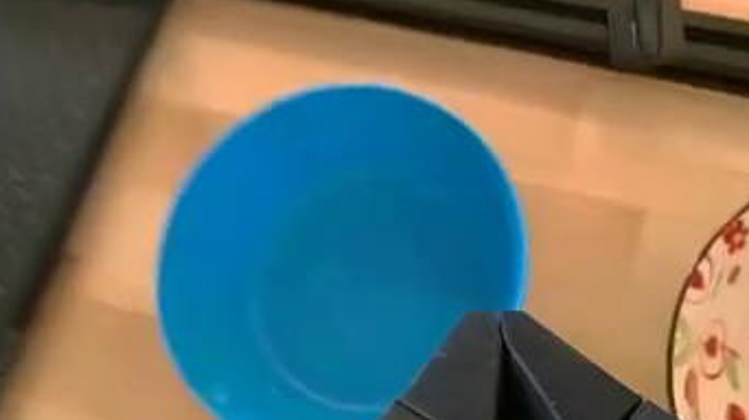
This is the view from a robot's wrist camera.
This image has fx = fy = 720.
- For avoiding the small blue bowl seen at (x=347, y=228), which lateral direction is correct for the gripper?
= right
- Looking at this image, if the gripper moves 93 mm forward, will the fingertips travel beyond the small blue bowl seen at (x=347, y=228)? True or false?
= False.
